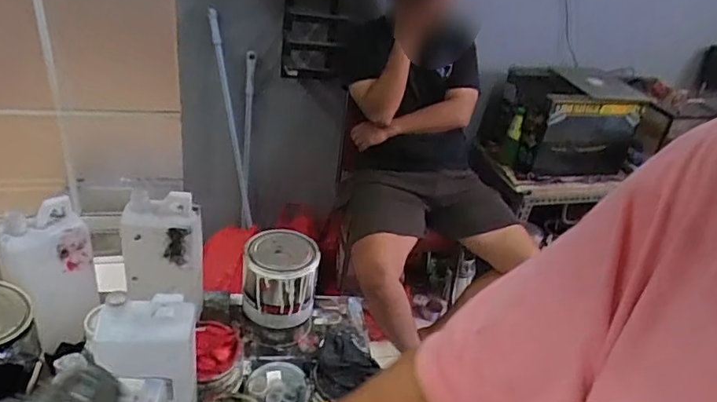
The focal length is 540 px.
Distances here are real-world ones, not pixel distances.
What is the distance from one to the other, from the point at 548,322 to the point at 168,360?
417 mm

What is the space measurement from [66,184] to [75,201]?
10.9 centimetres

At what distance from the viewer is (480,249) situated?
1849mm

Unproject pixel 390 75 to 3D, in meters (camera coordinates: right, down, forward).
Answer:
(0.100, -0.393, 1.708)

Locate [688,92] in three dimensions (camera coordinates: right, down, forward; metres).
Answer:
(1.444, -0.477, 2.389)

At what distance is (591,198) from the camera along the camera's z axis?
2.20m

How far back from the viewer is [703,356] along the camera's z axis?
0.755ft

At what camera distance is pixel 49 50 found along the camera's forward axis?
213.9cm

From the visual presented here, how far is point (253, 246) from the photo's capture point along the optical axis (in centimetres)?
80.6

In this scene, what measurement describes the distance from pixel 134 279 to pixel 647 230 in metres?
0.66

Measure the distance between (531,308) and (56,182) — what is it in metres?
2.40

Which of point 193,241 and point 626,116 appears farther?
point 626,116

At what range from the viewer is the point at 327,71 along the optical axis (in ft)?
6.81

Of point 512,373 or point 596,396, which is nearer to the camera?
point 596,396

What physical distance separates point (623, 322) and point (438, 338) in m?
0.13

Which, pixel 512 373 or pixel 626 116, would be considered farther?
pixel 626 116

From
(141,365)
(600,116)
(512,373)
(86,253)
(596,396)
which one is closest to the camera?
(596,396)

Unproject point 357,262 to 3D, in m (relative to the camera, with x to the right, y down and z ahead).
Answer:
(-0.003, 0.187, 1.654)

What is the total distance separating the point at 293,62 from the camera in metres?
2.05

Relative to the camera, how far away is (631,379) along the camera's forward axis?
0.26 meters

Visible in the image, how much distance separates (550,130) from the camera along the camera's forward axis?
2094 millimetres

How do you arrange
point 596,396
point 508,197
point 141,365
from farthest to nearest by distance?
point 508,197, point 141,365, point 596,396

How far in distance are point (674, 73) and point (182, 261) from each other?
244.6cm
